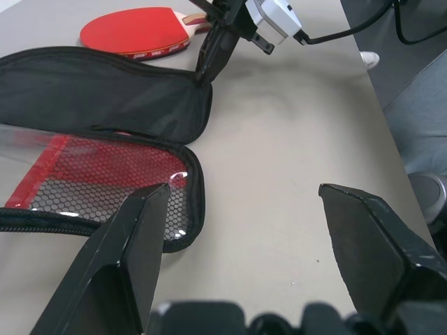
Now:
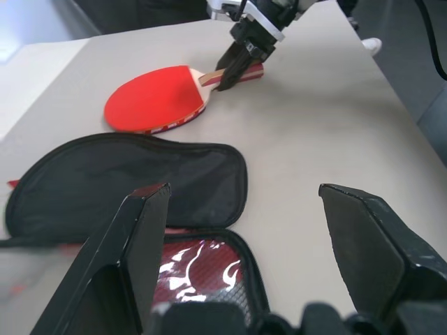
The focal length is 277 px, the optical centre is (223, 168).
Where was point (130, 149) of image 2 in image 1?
[103, 66]
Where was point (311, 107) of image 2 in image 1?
[287, 63]
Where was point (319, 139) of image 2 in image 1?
[288, 89]
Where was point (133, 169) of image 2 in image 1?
[102, 83]
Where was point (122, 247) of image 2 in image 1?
on the gripper
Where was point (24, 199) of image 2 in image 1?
out of view
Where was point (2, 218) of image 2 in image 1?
out of view
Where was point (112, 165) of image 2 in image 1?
[82, 77]
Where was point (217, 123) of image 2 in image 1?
hidden
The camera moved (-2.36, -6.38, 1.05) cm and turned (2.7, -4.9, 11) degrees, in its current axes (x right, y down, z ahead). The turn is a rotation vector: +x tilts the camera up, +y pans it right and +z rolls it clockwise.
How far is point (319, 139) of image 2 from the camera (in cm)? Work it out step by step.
Same point in image 1: (288, 89)
Lens distortion: small
Without the rotation = (288, 89) rotated by (-2.7, 4.9, -11) degrees = (297, 88)
Shift in y = 88 - 139 = -51 px
Pixels from centre = 88 - 168 = -80 px
Depth = (focal length * move down - pixels from centre * move ahead) / shift = (277 * (-6.38) - (-80) * 1.05) / (-51) = (-1767.26 - (-84)) / (-51) = -1683.26 / (-51) = 33.0 cm
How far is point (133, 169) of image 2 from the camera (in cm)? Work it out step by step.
Same point in image 1: (102, 83)
Lens distortion: small
Without the rotation = (102, 83) rotated by (-2.7, 4.9, -11) degrees = (118, 121)
Shift in y = 121 - 169 = -48 px
Pixels from centre = 121 - 168 = -47 px
Depth = (focal length * move down - pixels from centre * move ahead) / shift = (277 * (-6.38) - (-47) * 1.05) / (-48) = (-1767.26 - (-49.35)) / (-48) = -1717.91 / (-48) = 35.8 cm
